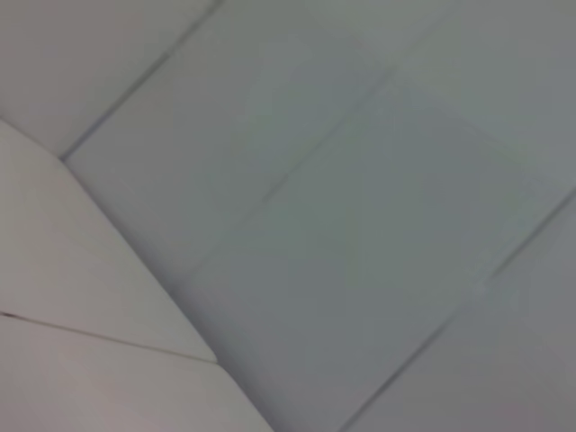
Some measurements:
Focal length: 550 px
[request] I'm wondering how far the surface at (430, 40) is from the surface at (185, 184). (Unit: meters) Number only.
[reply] 0.507
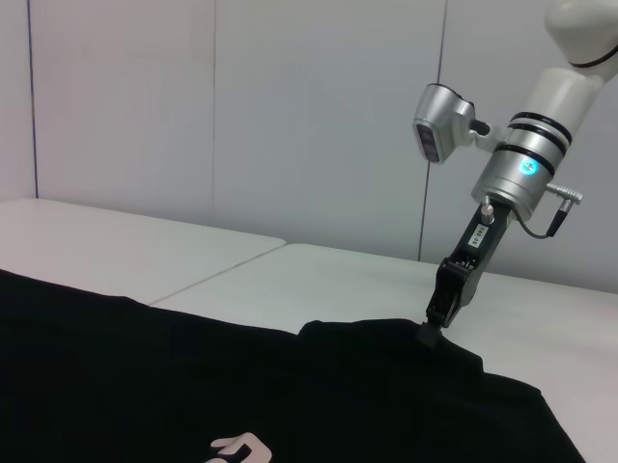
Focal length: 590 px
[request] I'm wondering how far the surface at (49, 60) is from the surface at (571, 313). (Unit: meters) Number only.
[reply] 0.941
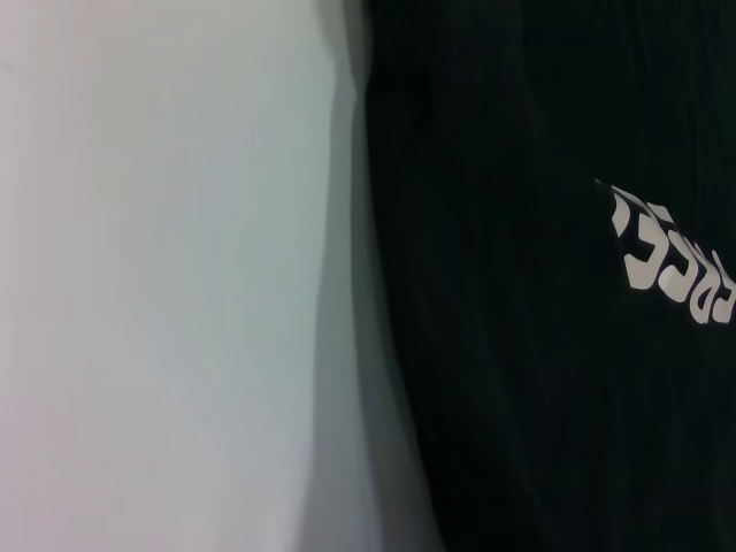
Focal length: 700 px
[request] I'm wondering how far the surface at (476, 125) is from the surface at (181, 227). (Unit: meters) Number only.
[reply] 0.109
